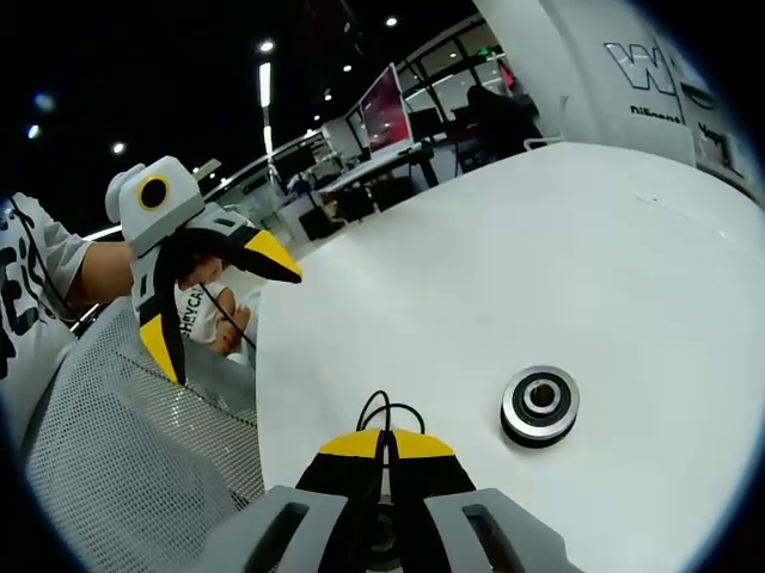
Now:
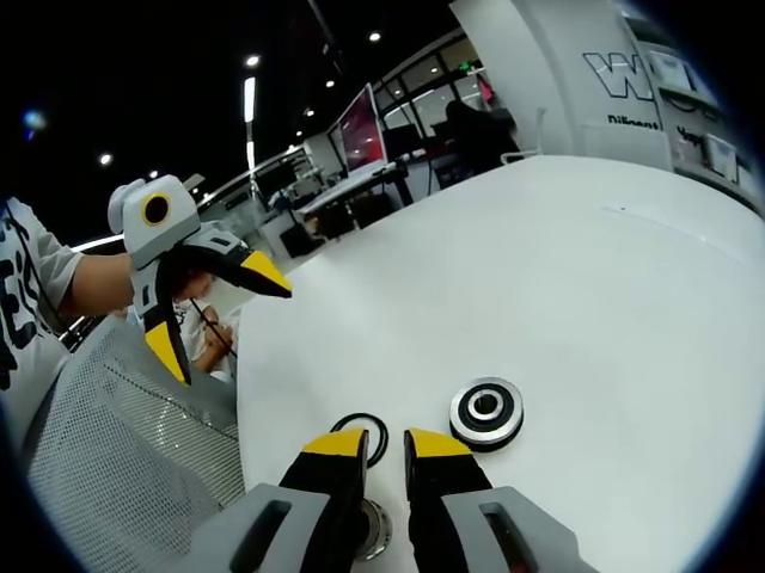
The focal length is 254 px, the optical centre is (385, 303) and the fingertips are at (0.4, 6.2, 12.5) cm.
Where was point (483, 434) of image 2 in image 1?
[540, 428]
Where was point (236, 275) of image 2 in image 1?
[242, 258]
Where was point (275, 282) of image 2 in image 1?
[283, 265]
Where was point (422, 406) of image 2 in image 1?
[464, 397]
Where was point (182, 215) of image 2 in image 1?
[182, 197]
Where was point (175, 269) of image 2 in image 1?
[178, 255]
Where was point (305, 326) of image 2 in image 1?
[323, 311]
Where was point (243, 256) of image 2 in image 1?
[247, 236]
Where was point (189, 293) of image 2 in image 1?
[196, 278]
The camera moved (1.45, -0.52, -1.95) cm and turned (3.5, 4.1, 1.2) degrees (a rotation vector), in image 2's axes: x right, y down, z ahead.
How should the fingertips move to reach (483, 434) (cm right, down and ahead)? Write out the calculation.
In image 1: (540, 428)
Lens distortion: too large to triangulate
Estimated depth ~ 10.9 cm
Right of the camera ~ 5.0 cm
Down from the camera ~ 6.6 cm
From the fingertips = (right, down, depth) - fingertips = (5.0, 6.6, 10.9) - (0.4, 6.2, 12.5) = (4.6, 0.4, -1.6) cm
Between the fingers? maybe
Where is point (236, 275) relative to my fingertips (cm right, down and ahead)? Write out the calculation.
In image 1: (242, 258)
Lens distortion: too large to triangulate
Estimated depth ~ 17.0 cm
Right of the camera ~ -11.5 cm
Down from the camera ~ -2.2 cm
From the fingertips = (right, down, depth) - fingertips = (-11.5, -2.2, 17.0) - (0.4, 6.2, 12.5) = (-11.9, -8.4, 4.5) cm
Between the fingers? no
